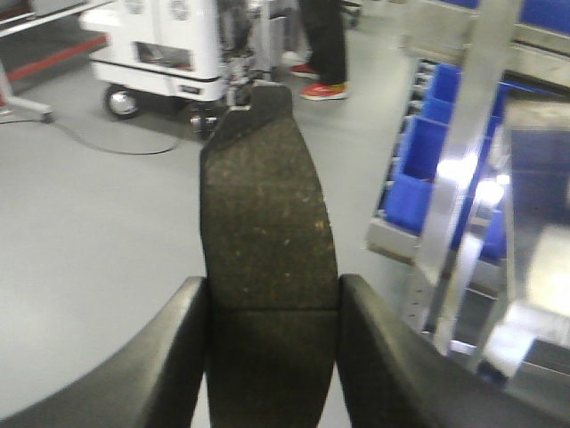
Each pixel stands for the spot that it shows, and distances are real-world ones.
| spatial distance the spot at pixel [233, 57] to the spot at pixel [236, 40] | 0.09 metres. |
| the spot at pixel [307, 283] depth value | 0.11 metres. |
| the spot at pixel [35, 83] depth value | 2.79 metres. |
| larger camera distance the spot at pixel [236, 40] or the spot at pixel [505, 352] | The spot at pixel [236, 40]. |
